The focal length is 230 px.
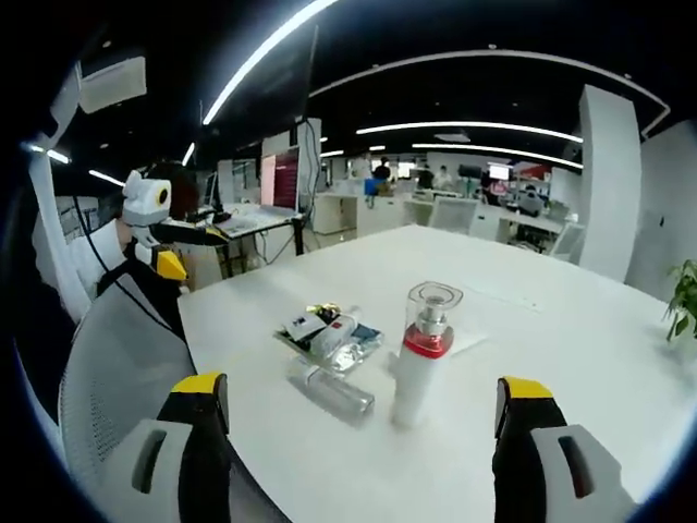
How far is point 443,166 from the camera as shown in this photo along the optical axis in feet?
17.069

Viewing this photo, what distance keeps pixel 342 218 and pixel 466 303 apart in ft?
12.803

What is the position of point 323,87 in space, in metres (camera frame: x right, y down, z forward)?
(-0.661, -3.134, 2.954)

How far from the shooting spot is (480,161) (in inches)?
190.14

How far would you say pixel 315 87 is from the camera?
2930 millimetres

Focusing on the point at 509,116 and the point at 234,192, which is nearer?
the point at 509,116

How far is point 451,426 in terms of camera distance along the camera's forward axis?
21.2 centimetres

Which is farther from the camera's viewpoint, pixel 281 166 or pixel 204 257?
pixel 204 257

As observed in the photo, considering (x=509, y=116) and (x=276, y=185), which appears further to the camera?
(x=509, y=116)

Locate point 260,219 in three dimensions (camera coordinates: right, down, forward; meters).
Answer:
(-0.365, -0.187, 0.753)

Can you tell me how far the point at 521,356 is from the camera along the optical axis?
0.303 meters

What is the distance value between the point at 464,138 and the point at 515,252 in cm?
548.0

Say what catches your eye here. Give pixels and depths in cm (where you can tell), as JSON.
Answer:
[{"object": "clear bottle", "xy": [332, 390]}, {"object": "small bottle", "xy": [330, 327], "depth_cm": 34.7}]

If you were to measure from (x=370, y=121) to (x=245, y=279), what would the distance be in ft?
18.187

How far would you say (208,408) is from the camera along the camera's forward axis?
0.202ft

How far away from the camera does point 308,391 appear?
269 mm

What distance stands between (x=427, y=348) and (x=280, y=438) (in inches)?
7.68

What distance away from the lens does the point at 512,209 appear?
8.760 feet
